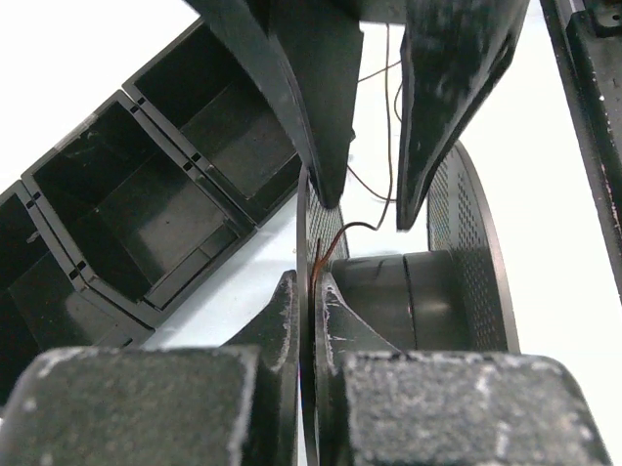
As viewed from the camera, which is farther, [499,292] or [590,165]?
[590,165]

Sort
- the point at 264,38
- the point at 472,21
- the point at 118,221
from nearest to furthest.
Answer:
the point at 472,21
the point at 264,38
the point at 118,221

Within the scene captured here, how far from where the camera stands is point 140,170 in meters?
0.412

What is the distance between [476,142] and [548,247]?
110mm

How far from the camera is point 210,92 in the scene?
414 millimetres

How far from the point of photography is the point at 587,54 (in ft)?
1.124

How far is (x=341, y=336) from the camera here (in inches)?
3.36

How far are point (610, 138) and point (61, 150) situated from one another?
0.477 metres

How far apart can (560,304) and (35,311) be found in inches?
18.78

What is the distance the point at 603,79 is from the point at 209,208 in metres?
0.377

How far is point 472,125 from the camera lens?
13.67 inches

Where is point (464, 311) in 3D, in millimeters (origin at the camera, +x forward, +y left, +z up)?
(169, -68, -35)

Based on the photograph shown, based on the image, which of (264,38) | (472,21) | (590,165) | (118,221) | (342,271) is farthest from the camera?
(118,221)

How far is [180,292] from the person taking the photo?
31.9cm

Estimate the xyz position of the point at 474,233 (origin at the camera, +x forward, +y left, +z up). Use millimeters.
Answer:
(142, -61, 0)

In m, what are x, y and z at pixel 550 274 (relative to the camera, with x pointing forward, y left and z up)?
(0.292, -0.186, -0.032)

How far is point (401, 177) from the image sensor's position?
13.4 cm

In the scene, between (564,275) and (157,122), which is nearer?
(564,275)

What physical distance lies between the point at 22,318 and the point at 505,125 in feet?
1.636

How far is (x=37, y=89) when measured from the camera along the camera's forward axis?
1.650 ft

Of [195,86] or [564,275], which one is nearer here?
[564,275]

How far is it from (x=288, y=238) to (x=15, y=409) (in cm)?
31.9

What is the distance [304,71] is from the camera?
0.389 ft
